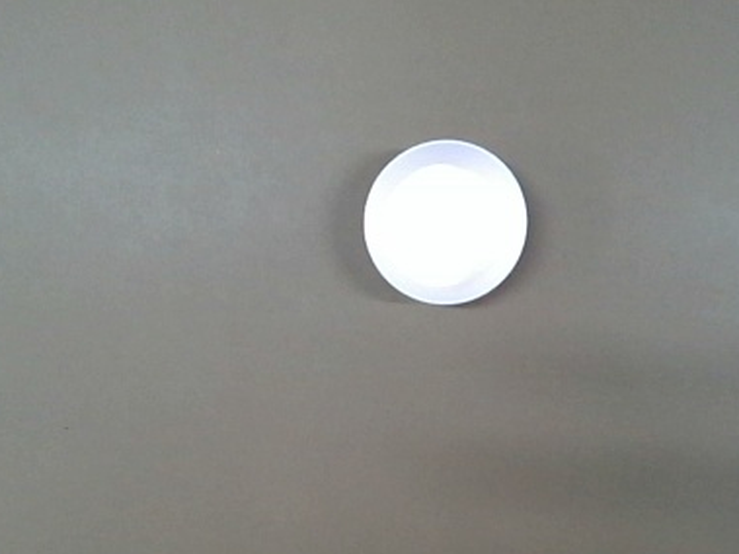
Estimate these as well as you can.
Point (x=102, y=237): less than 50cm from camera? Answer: No
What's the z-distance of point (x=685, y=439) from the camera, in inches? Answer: 23.5in
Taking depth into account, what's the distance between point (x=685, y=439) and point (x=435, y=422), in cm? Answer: 20.4cm
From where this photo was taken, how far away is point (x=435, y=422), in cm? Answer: 60.5cm
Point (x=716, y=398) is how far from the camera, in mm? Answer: 596mm
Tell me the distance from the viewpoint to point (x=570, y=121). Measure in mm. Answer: 599mm
